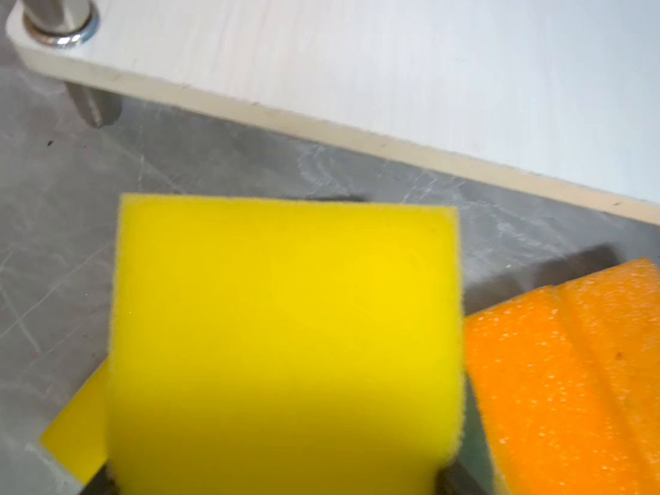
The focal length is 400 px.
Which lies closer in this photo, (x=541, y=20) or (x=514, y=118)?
(x=514, y=118)

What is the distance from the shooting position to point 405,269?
83mm

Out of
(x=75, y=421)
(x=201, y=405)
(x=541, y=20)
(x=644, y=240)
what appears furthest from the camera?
(x=644, y=240)

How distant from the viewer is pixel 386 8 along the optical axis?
206 mm

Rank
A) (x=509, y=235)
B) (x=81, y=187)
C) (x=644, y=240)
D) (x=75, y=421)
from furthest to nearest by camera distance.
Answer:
(x=644, y=240) > (x=509, y=235) > (x=81, y=187) > (x=75, y=421)

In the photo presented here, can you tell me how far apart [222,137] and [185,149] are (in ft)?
0.077

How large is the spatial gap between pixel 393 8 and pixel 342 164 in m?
0.084

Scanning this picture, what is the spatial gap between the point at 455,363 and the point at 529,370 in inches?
6.33

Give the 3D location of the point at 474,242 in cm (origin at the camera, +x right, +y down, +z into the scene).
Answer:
(8.6, -0.4, 25.9)

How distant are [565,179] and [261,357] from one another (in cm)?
18.5

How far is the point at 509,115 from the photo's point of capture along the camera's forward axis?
0.206 m

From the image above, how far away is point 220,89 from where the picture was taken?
0.549 ft

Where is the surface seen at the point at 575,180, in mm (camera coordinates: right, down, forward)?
(116, -31, 205)

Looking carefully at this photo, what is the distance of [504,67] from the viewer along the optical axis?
21.5 centimetres

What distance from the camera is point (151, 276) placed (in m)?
0.074

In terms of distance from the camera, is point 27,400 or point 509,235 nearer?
point 27,400

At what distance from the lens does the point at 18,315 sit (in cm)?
18.0

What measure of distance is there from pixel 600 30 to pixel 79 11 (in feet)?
0.907

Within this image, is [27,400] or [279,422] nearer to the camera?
[279,422]

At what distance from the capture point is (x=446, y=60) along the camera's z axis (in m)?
0.206

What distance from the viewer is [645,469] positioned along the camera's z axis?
22.4 centimetres

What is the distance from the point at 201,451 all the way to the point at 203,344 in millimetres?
17

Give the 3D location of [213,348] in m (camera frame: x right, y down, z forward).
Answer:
(-0.022, 0.017, 0.074)
